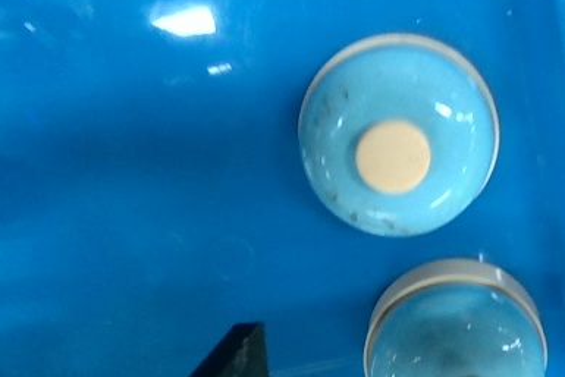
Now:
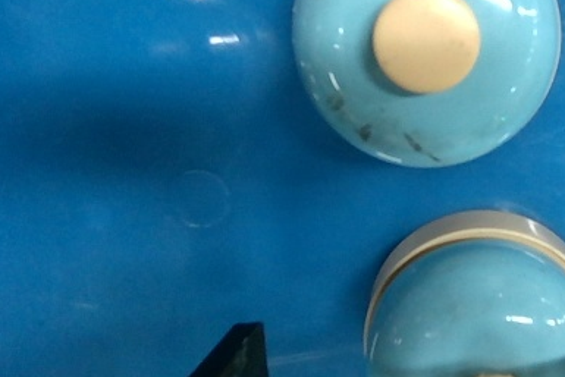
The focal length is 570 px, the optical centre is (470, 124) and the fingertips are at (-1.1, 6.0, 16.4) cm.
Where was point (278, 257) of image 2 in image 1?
[293, 297]
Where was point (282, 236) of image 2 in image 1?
[296, 282]
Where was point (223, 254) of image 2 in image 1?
[250, 297]
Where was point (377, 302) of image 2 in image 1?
[374, 332]
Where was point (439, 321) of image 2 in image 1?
[420, 347]
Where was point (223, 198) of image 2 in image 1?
[249, 257]
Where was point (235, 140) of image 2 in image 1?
[257, 211]
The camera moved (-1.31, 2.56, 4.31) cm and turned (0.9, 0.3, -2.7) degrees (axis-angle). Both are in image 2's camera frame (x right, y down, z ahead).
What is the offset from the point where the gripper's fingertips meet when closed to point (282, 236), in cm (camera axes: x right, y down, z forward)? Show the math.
In image 1: (296, 282)
Lens distortion: small
Without the rotation = (296, 282) rotated by (-0.9, -0.3, 2.7) degrees = (284, 283)
Shift in y = 283 - 236 = 47 px
Pixels from centre = 283 - 124 = 159 px
Depth = (focal length * move down - pixels from centre * move ahead) / shift = (570 * 2.56 - 159 * 4.31) / 47 = (1459.2 - 685.29) / 47 = 773.91 / 47 = 16.5 cm
Right of the camera = (x - centre x) * depth / focal length = (282 - 470) * 16.5 / 570 = -5.4 cm
Down from the camera = (y - centre y) * depth / focal length = (236 - 124) * 16.5 / 570 = 3.2 cm
Offset = (right, down, depth) - fingertips = (-5.4, 3.2, 16.5) - (-1.1, 6.0, 16.4) = (-4.3, -2.8, 0.1) cm
If I closed now, would that point be between the fingertips? no
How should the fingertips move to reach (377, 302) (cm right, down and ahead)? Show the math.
In image 1: (374, 332)
Lens distortion: small
Without the rotation = (374, 332) rotated by (-0.9, -0.3, 2.7) degrees = (360, 338)
Shift in y = 338 - 302 = 36 px
Pixels from centre = 338 - 124 = 214 px
Depth = (focal length * move down - pixels from centre * move ahead) / shift = (570 * 2.56 - 214 * 4.31) / 36 = (1459.2 - 922.34) / 36 = 536.86 / 36 = 14.9 cm
Right of the camera = (x - centre x) * depth / focal length = (377 - 470) * 14.9 / 570 = -2.4 cm
Down from the camera = (y - centre y) * depth / focal length = (302 - 124) * 14.9 / 570 = 4.7 cm
Offset = (right, down, depth) - fingertips = (-2.4, 4.7, 14.9) - (-1.1, 6.0, 16.4) = (-1.3, -1.3, -1.5) cm
If I closed now, would that point be between the fingertips? maybe
